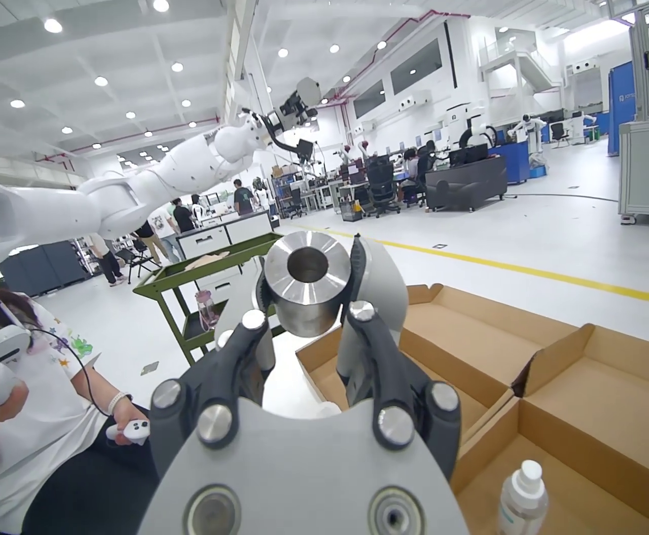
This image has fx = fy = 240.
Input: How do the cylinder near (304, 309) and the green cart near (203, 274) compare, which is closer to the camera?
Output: Should be the cylinder.
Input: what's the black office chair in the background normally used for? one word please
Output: sitting
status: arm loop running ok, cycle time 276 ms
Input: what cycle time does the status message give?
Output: 276 ms
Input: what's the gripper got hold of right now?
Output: a shiny silver metal cylinder
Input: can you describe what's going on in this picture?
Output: it's a big bright white room that looks like a robotics lab, with a robot gripper up close and a white robot arm reaching across the upper left. there are open cardboard boxes on the right, a green cart behind the gripper, and someone sitting on the left with a white controller in their hand. more people, desks and equipment are in the background.
